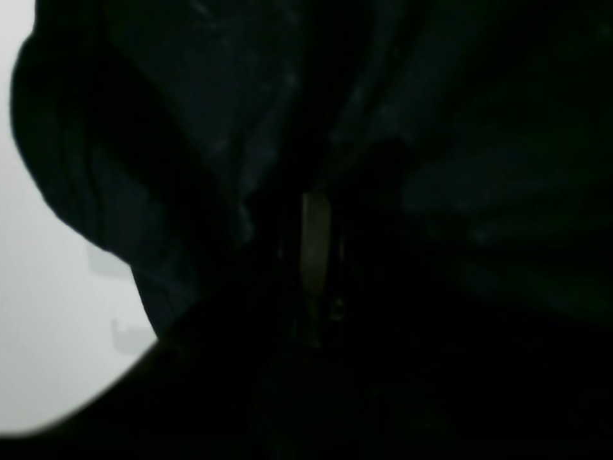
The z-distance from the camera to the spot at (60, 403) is 8.6 inches.
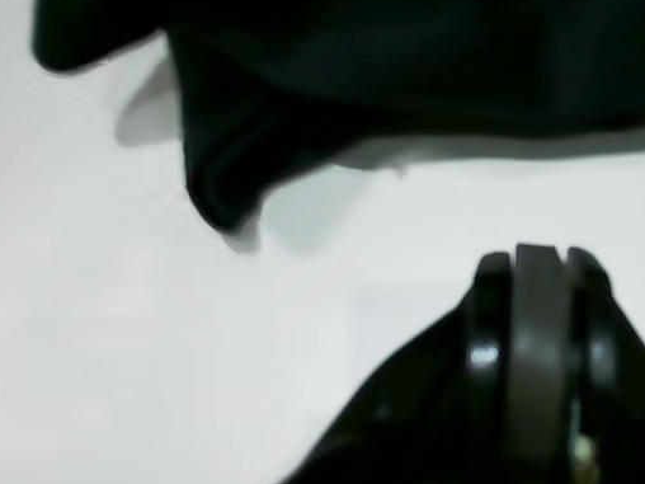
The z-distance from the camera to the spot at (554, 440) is 3.3 inches.
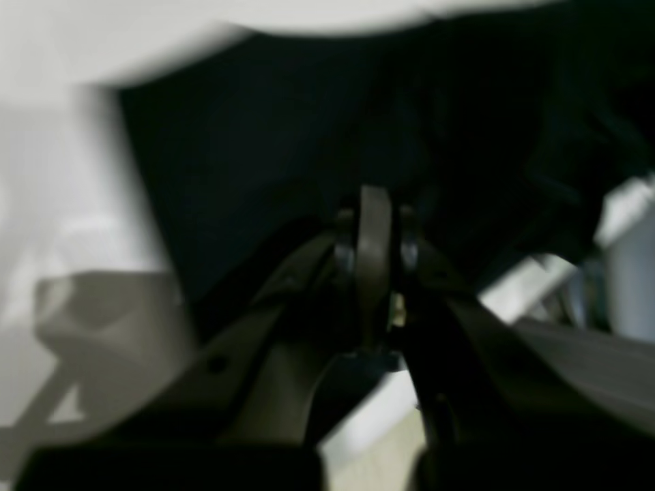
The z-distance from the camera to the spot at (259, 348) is 2.7 inches.
